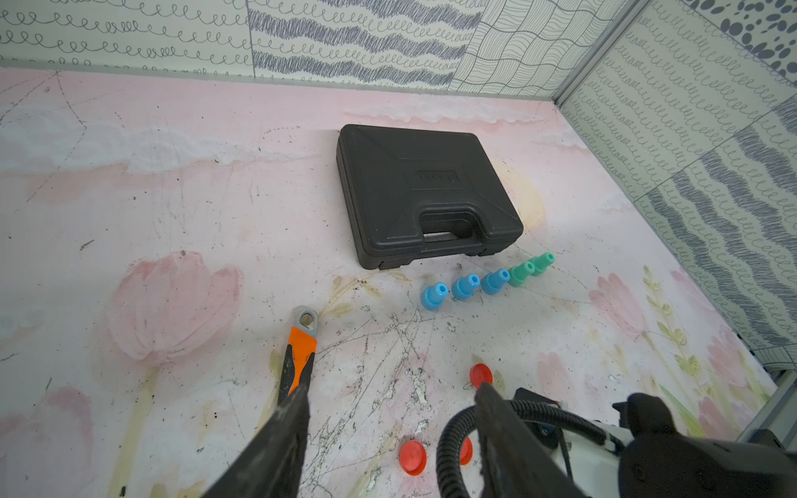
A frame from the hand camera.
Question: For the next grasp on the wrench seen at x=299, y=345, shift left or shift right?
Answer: left

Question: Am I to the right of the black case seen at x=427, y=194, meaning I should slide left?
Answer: No.

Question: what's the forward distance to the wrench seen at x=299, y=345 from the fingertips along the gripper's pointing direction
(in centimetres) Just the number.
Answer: 14.3

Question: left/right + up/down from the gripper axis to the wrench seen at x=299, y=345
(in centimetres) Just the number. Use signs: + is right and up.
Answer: (-9.3, -12.3)

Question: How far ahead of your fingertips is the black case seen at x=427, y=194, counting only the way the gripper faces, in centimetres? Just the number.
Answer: 28.5

